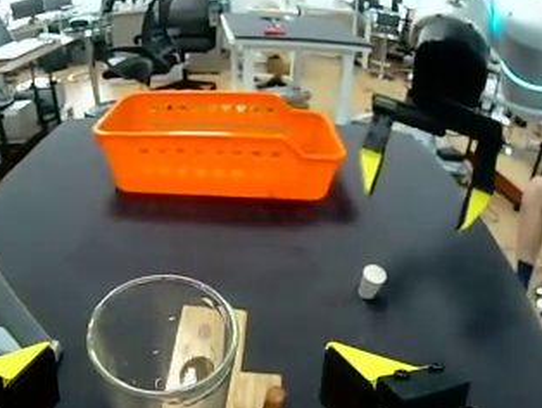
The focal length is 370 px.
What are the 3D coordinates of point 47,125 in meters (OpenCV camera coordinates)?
(-1.571, -0.588, 2.232)

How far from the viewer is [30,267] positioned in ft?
1.002

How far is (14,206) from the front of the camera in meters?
0.383

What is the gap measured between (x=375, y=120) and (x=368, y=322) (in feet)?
0.584

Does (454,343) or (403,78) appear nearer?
(454,343)

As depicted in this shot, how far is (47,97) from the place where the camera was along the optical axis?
223.0cm

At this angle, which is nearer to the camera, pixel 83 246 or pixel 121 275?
pixel 121 275

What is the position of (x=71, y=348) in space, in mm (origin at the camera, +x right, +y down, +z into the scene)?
(-153, 116, 243)

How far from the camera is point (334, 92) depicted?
3.439 metres

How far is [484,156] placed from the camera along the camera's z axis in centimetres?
28.7

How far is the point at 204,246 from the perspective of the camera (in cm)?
36.4

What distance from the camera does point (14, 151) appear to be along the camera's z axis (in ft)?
6.410

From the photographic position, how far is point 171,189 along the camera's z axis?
0.428 meters

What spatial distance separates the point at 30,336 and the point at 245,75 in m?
1.697

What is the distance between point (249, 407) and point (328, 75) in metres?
4.214

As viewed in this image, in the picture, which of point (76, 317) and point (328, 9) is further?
point (328, 9)

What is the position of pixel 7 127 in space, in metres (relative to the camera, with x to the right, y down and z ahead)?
(-1.732, -0.546, 1.960)

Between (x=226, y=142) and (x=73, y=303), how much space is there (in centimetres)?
22.4

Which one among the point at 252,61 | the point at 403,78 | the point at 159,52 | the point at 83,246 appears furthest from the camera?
the point at 403,78

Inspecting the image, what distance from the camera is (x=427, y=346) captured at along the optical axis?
28.5cm

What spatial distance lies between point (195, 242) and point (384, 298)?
0.195m

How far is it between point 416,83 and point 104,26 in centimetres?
241.7

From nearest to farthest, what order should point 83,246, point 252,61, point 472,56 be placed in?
point 472,56
point 83,246
point 252,61
